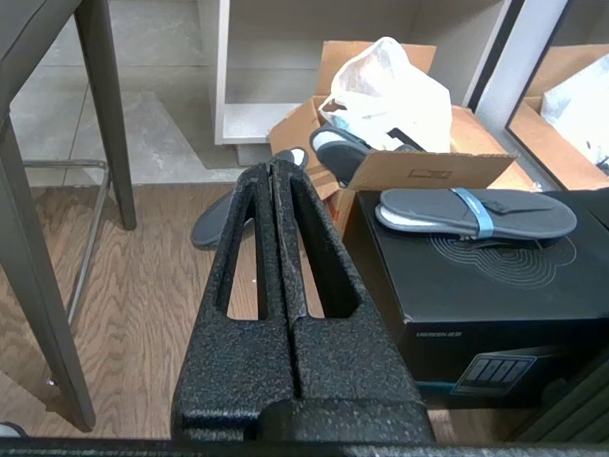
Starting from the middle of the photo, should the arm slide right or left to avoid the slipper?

left

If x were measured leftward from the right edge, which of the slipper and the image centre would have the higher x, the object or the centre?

the centre

